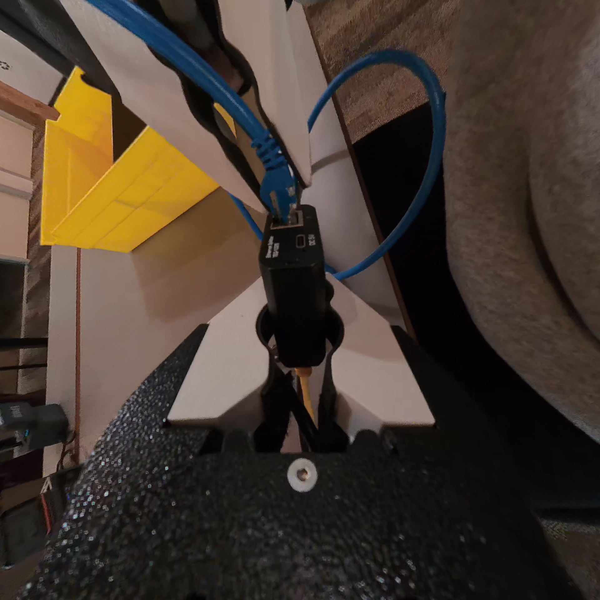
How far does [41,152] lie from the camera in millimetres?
3324

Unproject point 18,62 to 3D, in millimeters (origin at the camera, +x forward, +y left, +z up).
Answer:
(2827, 3157, 2669)

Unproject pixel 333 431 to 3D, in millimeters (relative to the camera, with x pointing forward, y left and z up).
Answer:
(172, -23, -90)

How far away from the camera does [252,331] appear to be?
0.299 ft

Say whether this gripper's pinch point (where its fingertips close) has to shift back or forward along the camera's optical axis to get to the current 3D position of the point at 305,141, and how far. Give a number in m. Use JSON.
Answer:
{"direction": "back", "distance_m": 0.060}

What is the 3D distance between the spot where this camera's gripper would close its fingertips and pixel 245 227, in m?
0.16

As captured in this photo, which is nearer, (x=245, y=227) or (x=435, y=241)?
(x=435, y=241)

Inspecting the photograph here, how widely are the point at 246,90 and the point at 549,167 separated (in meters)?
0.19

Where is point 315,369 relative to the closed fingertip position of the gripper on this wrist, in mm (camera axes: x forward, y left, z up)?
(71, -13, -77)

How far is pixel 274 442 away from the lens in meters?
0.22

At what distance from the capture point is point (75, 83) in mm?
342

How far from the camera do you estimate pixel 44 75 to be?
298.4 centimetres

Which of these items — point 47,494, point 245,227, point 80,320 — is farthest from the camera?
point 80,320

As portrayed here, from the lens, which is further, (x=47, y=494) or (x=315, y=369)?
(x=47, y=494)

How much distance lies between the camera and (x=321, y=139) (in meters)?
0.24

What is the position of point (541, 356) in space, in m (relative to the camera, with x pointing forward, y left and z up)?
(0.162, -0.156, -0.036)

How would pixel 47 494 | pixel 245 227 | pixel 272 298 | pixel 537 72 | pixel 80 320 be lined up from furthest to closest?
pixel 80 320
pixel 47 494
pixel 245 227
pixel 537 72
pixel 272 298

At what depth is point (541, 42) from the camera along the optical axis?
0.14 metres

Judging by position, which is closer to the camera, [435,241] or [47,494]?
[435,241]

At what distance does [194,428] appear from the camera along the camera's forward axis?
6.1 cm

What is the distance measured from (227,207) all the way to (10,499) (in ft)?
2.09

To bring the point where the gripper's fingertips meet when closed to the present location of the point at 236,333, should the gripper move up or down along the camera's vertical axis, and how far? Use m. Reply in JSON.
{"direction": "down", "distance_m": 0.027}

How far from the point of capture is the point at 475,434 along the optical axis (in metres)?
0.06

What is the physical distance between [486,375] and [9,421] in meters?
0.67

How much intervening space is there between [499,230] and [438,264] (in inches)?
1.95

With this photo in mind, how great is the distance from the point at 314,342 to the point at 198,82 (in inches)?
3.70

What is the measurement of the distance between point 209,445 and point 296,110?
107mm
